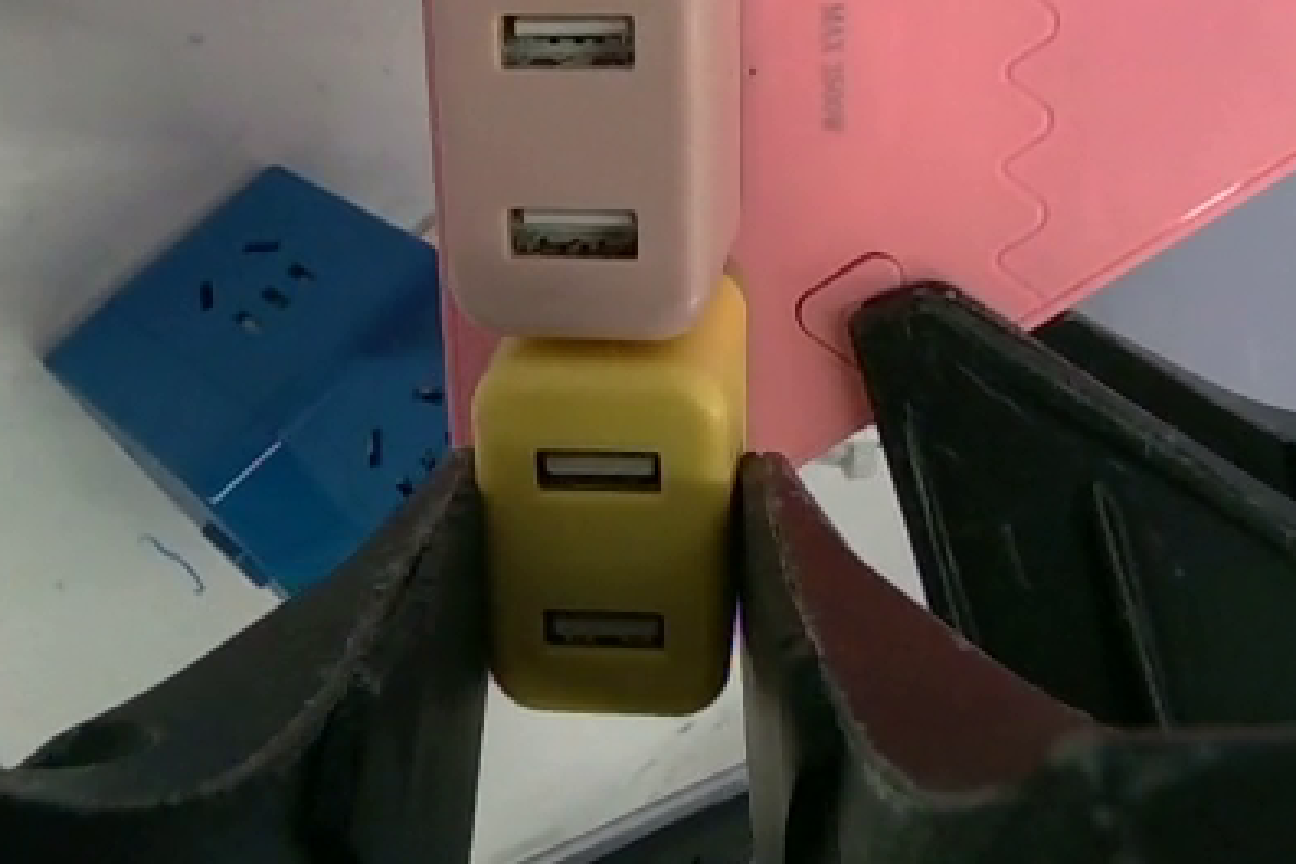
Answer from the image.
Operator: What would you say the width of the yellow plug is? Give it in millimeters. Number only.
Robot: 24
